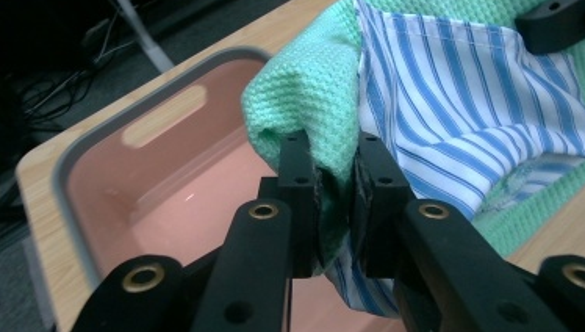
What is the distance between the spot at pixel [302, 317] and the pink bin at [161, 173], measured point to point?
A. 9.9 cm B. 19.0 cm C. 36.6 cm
B
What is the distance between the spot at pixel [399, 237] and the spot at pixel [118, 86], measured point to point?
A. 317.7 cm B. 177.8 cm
B
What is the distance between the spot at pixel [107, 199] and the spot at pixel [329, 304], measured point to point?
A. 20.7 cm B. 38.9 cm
A
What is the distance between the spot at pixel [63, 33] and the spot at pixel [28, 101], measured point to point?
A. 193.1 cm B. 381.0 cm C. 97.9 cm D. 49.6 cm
D
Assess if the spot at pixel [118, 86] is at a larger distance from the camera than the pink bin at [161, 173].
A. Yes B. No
A
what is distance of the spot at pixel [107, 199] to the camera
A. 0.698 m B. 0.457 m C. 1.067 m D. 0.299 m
D
